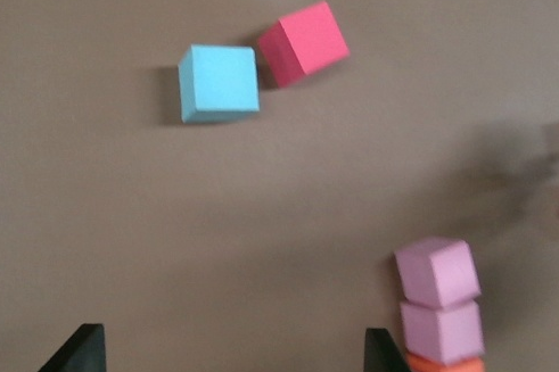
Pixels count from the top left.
From the hand's current position, the light blue block at (x=218, y=75) is to the left.
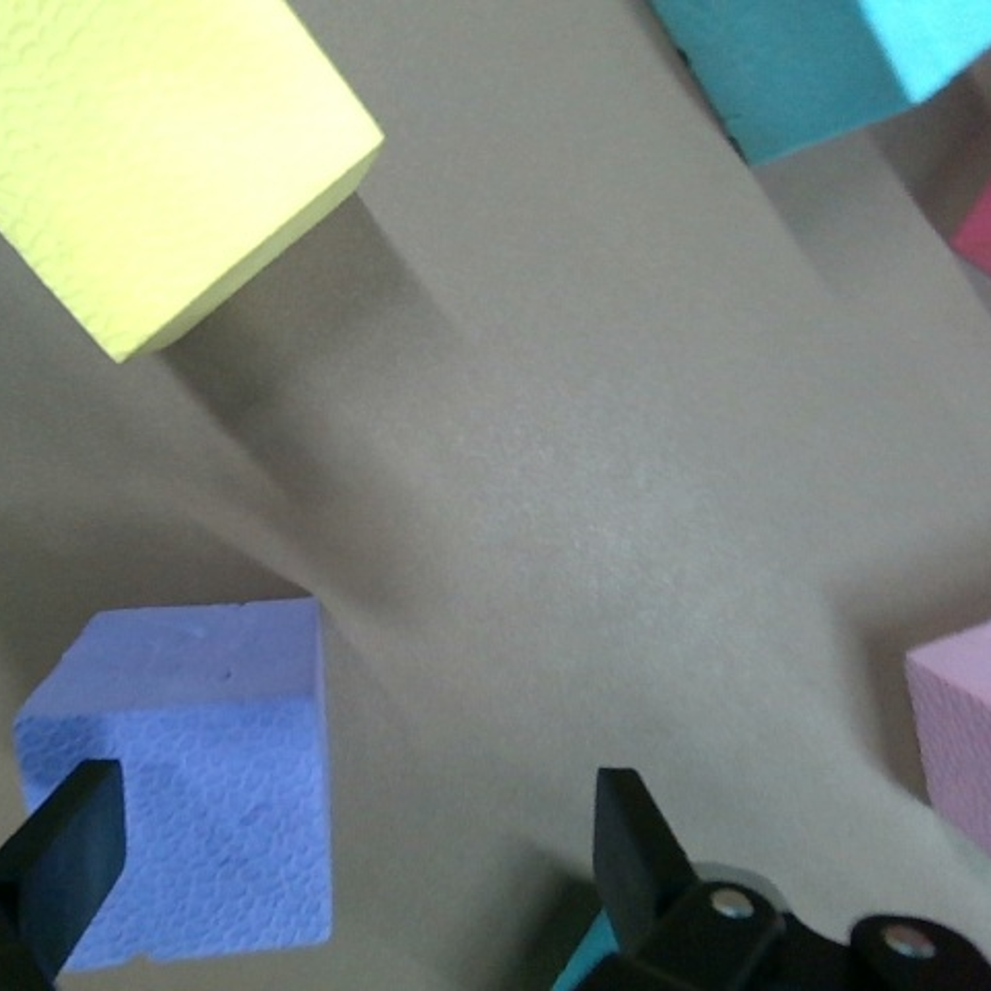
From the hand's current position, the light blue block at (x=797, y=73) is to the right.
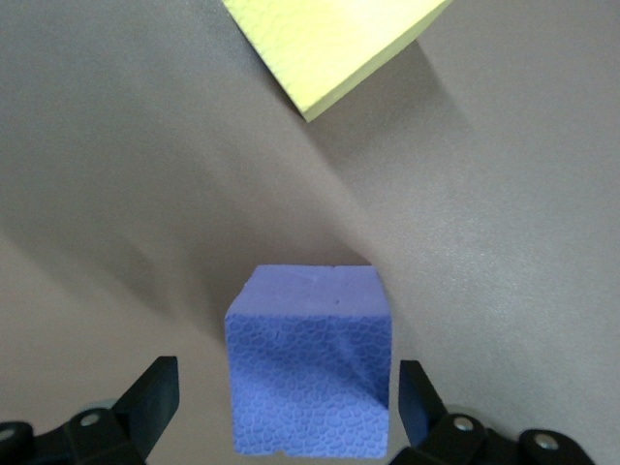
From the hand's current position, the yellow block at (x=320, y=46) is to the right.
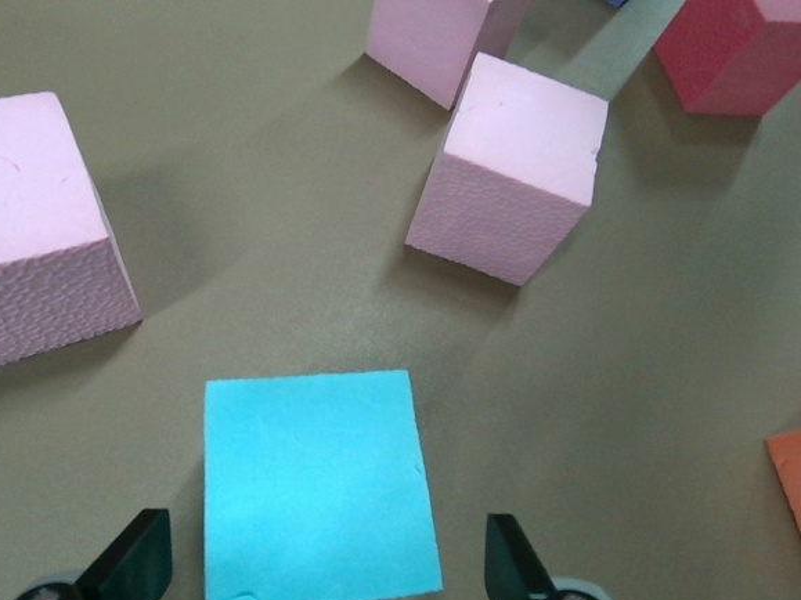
From the hand's current position, the red block at (x=728, y=54) is to the right.
